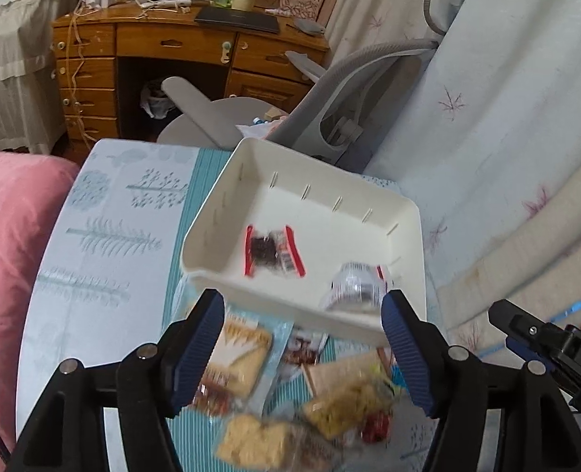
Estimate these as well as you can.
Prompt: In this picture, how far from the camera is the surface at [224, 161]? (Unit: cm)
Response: 50.9 cm.

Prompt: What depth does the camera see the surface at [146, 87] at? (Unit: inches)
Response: 48.3 in.

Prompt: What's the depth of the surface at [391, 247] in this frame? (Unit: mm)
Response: 495 mm.

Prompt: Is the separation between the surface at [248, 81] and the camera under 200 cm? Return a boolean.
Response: True

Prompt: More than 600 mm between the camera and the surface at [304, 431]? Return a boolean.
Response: False

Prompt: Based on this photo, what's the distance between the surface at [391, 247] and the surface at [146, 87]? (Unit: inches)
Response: 56.0 in.

